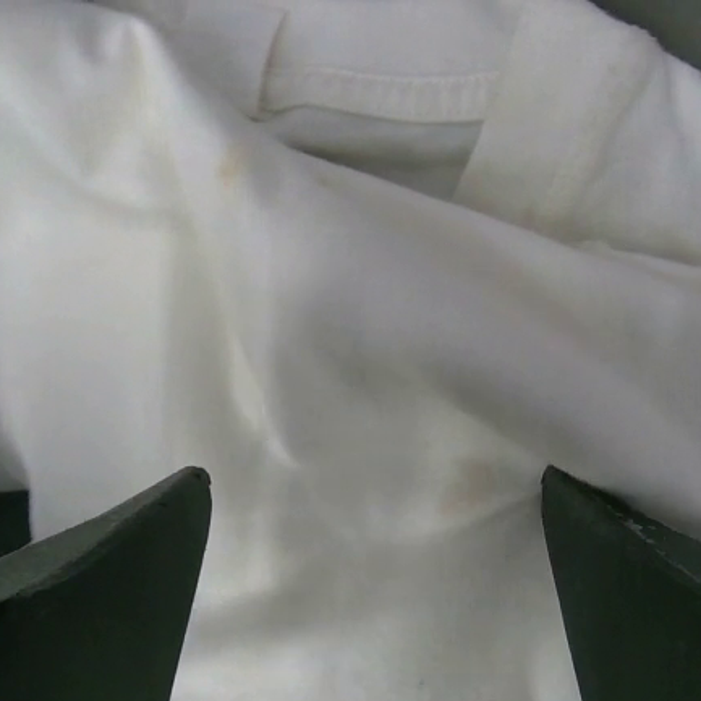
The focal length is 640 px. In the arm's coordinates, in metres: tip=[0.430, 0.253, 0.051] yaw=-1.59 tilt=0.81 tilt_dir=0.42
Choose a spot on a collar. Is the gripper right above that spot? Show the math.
Collar: pixel (376, 89)
Going straight down, the gripper lands at: (385, 474)
Offset right in the image ≈ -0.005 m
Offset up in the image ≈ 0.090 m
Image right, in the arm's axes = (cos(yaw), sin(yaw)) = (cos(-1.59), sin(-1.59)) = (-0.019, -1.000)
Image up, in the arm's axes = (-sin(yaw), cos(yaw)) = (1.000, -0.019)
Move = offset right · image right + offset up · image up = -0.005 · (-0.019, -1.000) + 0.090 · (1.000, -0.019) = (0.090, 0.003) m
New position = tip + move = (0.430, 0.253) + (0.090, 0.003) = (0.520, 0.256) m
Distance to move = √(0.090² + 0.003²) = 0.090 m
Lined up (within 0.02 m)? 0.090 ≥ 0.02, so no
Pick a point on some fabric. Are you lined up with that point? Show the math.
Fabric: pixel (360, 324)
Going straight down, the gripper lands at: (385, 474)
Offset right in the image ≈ -0.002 m
Offset up in the image ≈ 0.036 m
Image right, in the arm's axes = (cos(yaw), sin(yaw)) = (cos(-1.59), sin(-1.59)) = (-0.019, -1.000)
Image up, in the arm's axes = (-sin(yaw), cos(yaw)) = (1.000, -0.019)
Move = offset right · image right + offset up · image up = -0.002 · (-0.019, -1.000) + 0.036 · (1.000, -0.019) = (0.036, 0.001) m
New position = tip + move = (0.430, 0.253) + (0.036, 0.001) = (0.466, 0.254) m
Distance to move = √(0.036² + 0.001²) = 0.036 m
Lined up (within 0.02 m)? 0.036 ≥ 0.02, so no
